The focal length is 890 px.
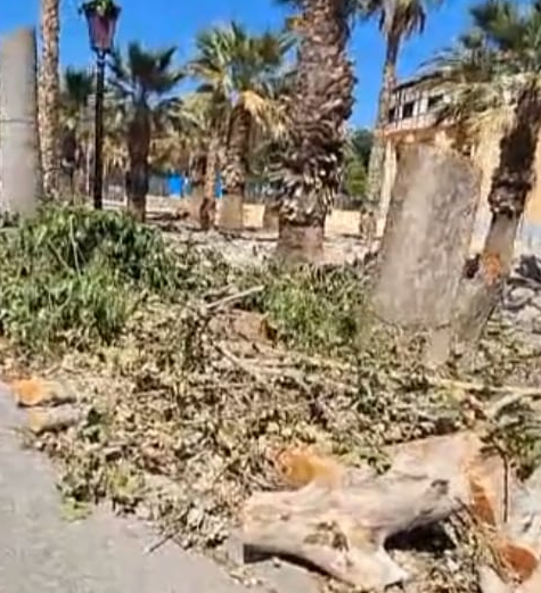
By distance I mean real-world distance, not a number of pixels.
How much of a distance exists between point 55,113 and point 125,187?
62.2ft

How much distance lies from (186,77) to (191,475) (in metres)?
25.0

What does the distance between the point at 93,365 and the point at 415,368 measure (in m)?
2.19

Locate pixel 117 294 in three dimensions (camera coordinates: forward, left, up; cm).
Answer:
(708, 122, 2)

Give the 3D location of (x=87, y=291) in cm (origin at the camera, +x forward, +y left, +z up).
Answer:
(695, 143, 4)

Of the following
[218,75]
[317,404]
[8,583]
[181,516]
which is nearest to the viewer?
[8,583]

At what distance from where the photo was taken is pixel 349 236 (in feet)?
101

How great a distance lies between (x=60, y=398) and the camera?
541 centimetres

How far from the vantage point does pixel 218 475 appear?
14.7ft

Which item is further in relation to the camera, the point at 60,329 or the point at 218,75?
the point at 218,75

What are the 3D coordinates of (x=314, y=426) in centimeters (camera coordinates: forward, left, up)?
(507, -25, -74)

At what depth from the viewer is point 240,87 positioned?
2662 centimetres

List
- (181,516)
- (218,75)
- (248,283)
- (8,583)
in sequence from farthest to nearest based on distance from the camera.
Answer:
(218,75) → (248,283) → (181,516) → (8,583)

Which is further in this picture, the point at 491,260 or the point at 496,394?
the point at 491,260

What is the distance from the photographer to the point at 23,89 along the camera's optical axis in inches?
398

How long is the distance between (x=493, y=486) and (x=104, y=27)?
9.55m

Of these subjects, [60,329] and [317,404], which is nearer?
[317,404]

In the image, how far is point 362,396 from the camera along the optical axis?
527 cm

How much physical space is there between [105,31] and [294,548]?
9.76 m

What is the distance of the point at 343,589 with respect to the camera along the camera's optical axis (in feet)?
11.8

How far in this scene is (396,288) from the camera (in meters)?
6.81

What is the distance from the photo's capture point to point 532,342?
8.87 metres

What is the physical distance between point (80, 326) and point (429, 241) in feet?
8.93
